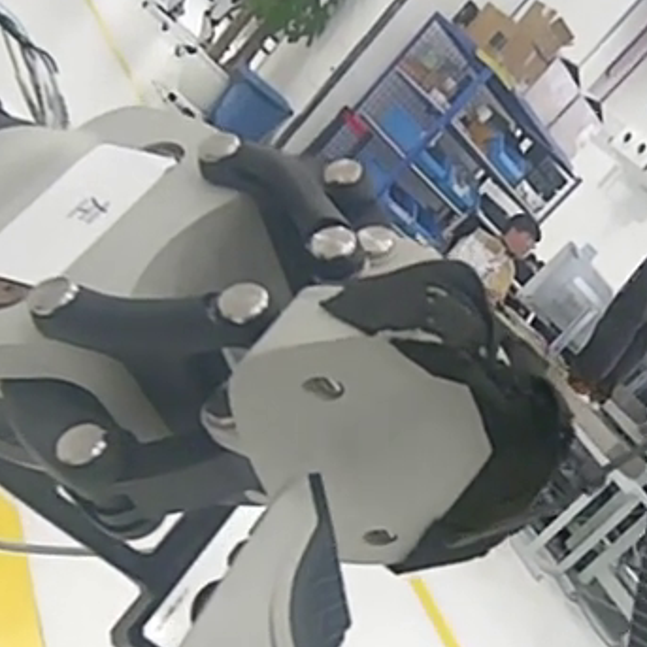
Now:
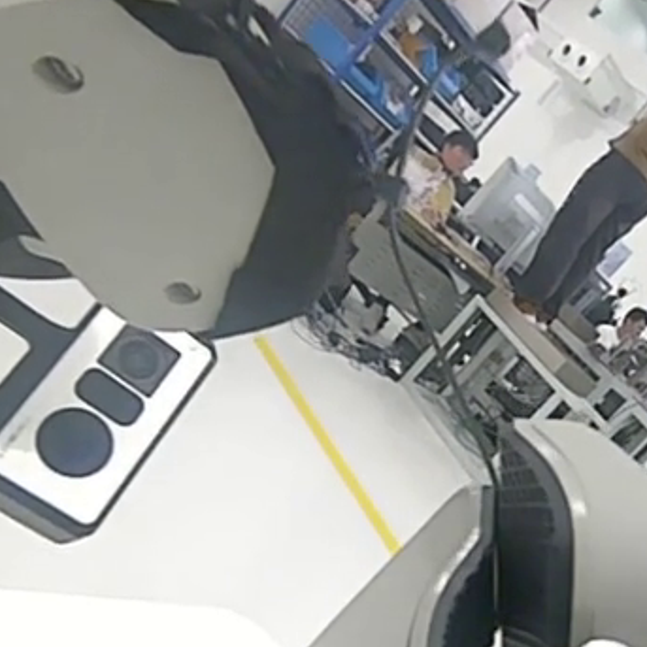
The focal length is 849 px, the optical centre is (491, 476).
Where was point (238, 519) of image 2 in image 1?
hidden
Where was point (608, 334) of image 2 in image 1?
out of view
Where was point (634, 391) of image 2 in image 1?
out of view
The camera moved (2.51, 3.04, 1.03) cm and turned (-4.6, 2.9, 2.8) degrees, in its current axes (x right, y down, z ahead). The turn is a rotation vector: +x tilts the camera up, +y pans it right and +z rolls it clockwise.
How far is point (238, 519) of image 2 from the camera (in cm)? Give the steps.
Match in image 1: hidden, so can't triangulate
Depth by eye: about 220.6 cm
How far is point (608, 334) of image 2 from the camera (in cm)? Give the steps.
Match in image 1: out of view, so can't triangulate
Depth by eye: about 450.1 cm
